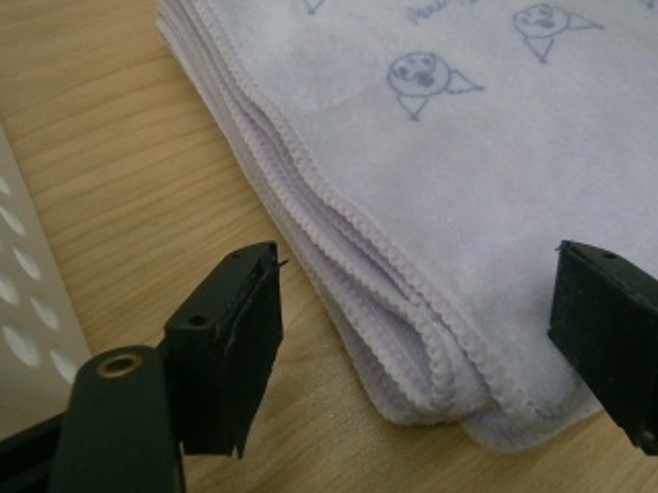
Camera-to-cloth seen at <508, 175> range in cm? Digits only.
11.9
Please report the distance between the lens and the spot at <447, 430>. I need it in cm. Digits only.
11.3
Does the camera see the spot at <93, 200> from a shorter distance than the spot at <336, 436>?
No.
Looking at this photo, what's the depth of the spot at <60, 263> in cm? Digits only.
14.1
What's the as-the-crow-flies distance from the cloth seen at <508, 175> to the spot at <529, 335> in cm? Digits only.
5.1
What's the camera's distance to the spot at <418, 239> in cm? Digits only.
10.8
